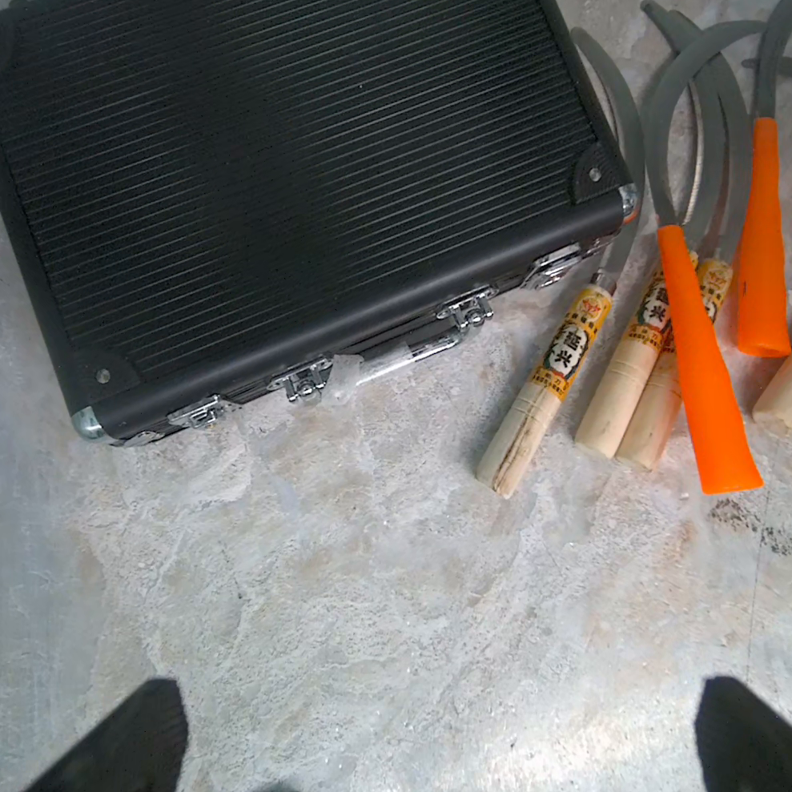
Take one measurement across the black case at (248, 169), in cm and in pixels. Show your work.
Actual size: about 29.1 cm
Edges: (13, 248), (577, 60)
Size in the image = sqrt((577 - 13)^2 + (248 - 60)^2) = 595 px
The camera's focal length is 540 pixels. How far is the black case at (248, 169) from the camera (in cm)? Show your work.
Distance = focal length * actual size / size in the image = 540 * 29.1 / 595 = 26.4 cm
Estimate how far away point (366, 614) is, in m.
0.306
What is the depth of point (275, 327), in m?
0.258
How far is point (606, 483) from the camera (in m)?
0.323
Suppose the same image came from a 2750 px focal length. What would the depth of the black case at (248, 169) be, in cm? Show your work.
Distance = focal length * actual size / size in the image = 2750 * 29.1 / 595 = 134.5 cm
